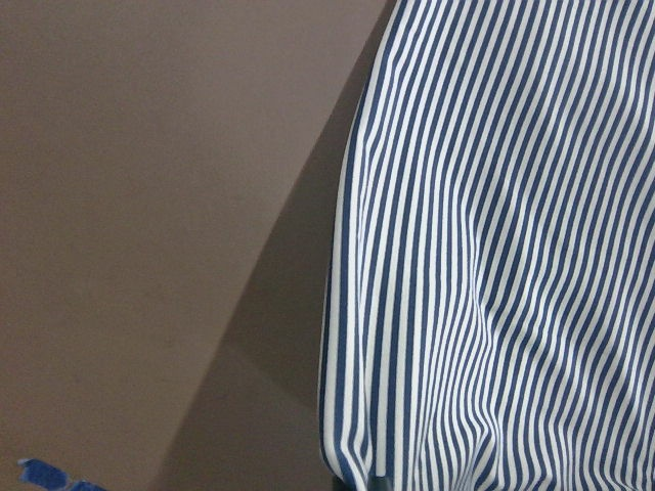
Tell me the distance from the viewpoint to point x=168, y=359. I need it in centimeters. -> 21.8 centimetres
Tell me the distance from the viewpoint to point x=509, y=29. I need it in centimeters. -> 24.9 centimetres
Tell me the distance from the viewpoint to point x=254, y=362. I need it in centimeters. -> 22.5 centimetres
Tell me the distance from the viewpoint to point x=578, y=420. I need it in centimeters. -> 25.2 centimetres
Tell me the distance from the viewpoint to point x=466, y=241. I need it in centimeters. -> 24.2 centimetres
Tell me the distance from the viewpoint to point x=46, y=25. I need it in centimeters. -> 21.2 centimetres
